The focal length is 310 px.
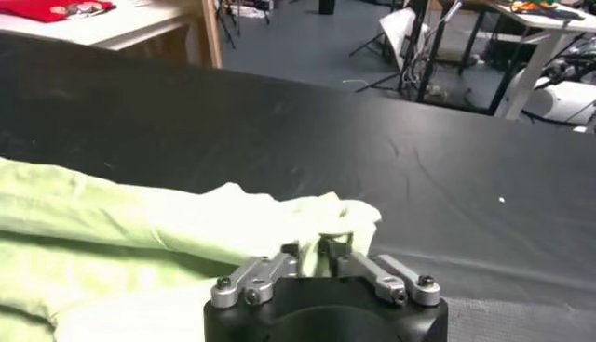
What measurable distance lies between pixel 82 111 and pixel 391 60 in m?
3.155

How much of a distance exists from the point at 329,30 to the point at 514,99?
9.980 feet

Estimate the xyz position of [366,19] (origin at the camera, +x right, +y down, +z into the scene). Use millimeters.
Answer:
(979, -2300, 4486)

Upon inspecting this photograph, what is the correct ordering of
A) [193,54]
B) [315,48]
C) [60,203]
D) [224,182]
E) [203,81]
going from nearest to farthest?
[60,203]
[224,182]
[203,81]
[193,54]
[315,48]

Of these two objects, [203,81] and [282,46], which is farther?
[282,46]

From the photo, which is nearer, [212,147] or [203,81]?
[212,147]

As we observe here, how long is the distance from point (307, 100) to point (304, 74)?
2.359m

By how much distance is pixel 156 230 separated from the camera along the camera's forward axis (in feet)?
0.808

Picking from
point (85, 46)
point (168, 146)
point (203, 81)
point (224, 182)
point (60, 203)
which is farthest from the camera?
point (85, 46)

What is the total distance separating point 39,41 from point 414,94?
2.285 metres

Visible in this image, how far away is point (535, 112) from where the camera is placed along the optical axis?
217.9cm

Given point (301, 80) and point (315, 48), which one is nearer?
point (301, 80)

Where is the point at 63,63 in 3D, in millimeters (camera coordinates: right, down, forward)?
(-458, -219, 590)

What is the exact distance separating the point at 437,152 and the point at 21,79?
0.689 m

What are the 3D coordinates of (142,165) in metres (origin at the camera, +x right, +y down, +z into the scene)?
(-0.187, -0.012, 0.364)

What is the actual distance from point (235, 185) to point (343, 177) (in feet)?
0.413

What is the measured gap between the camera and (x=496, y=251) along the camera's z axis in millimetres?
292

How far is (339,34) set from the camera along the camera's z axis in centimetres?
380.1

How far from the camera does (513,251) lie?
0.959ft

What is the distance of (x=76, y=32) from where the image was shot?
766 millimetres

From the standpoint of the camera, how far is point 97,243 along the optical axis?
0.878ft

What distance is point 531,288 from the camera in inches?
10.32

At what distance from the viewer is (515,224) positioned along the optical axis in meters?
0.321
